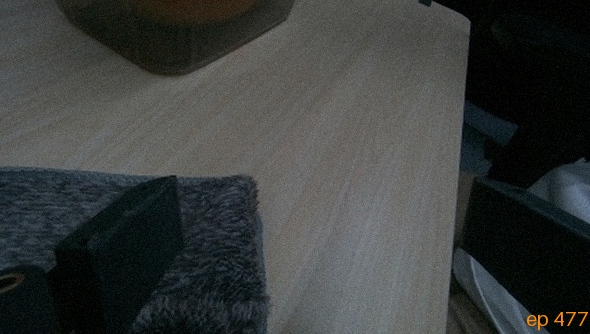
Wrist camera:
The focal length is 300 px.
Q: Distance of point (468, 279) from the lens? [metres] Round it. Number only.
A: 0.28
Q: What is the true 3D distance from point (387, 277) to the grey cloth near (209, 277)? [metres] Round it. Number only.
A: 0.10
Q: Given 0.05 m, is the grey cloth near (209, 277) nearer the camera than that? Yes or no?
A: no
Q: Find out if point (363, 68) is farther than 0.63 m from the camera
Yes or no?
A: no
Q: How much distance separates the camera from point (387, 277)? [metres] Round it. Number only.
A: 0.17
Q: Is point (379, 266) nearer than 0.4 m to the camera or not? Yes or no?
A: yes
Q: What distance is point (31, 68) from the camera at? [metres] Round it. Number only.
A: 0.20
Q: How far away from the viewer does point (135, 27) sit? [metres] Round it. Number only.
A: 0.21
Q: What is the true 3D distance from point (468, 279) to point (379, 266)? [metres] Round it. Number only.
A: 0.16
